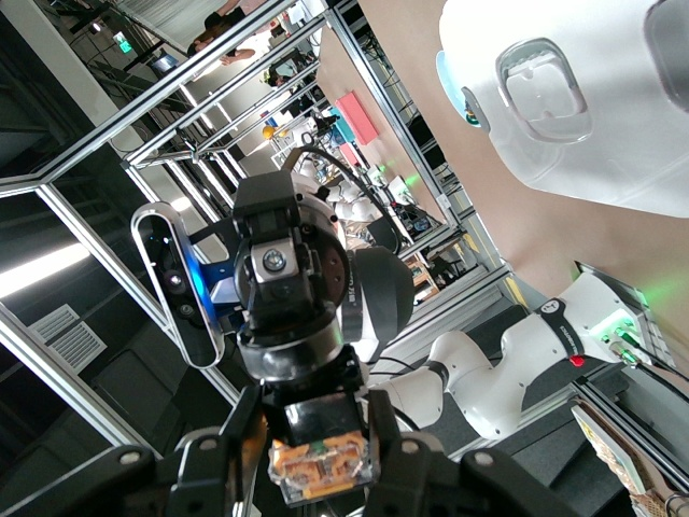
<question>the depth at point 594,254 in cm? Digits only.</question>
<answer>83.0</answer>
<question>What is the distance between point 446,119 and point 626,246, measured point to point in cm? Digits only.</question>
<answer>63.5</answer>
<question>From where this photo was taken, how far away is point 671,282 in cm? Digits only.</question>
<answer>64.5</answer>
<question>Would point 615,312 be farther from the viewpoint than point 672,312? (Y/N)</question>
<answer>Y</answer>
